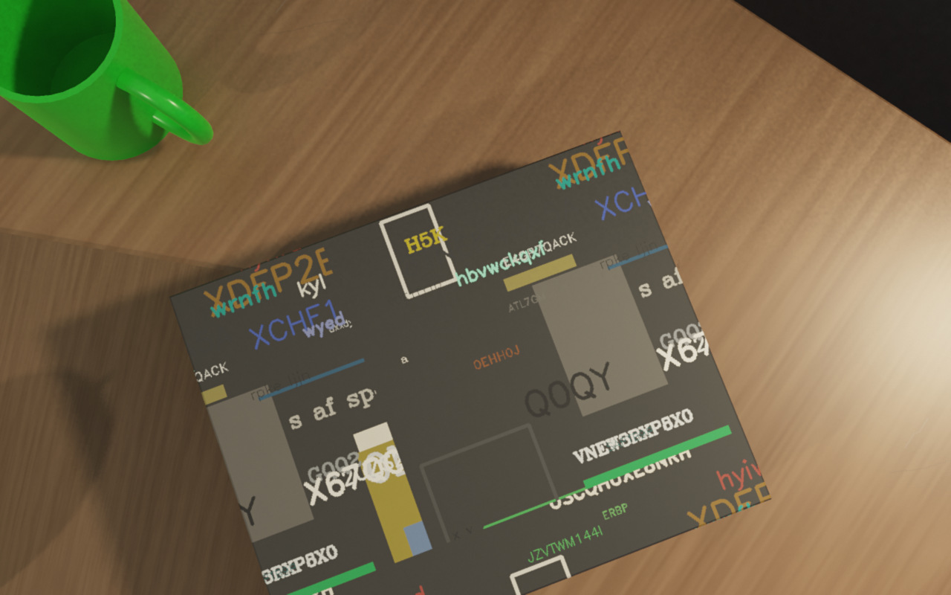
Out of the spot at x=659, y=147 and the box located at x=470, y=390, which one is the farther away? The spot at x=659, y=147
Is it the spot at x=354, y=204 or the spot at x=406, y=483 that's closer to the camera? The spot at x=406, y=483
Distance of the spot at x=430, y=419 from the lens? 429 mm
How far are the box located at x=470, y=390 and the mug located at x=105, y=100 from each other? 204 mm
Is the mug located at x=105, y=100 out past 190 mm from the camera? True or false? True
Quick sanity check: the spot at x=556, y=560 more than 900 mm out from the camera? True or false? False
Determine the distance from the spot at x=5, y=67 to the spot at x=430, y=419. 253 mm
Work out how far the spot at x=406, y=483 is from the spot at x=556, y=560. 70 mm
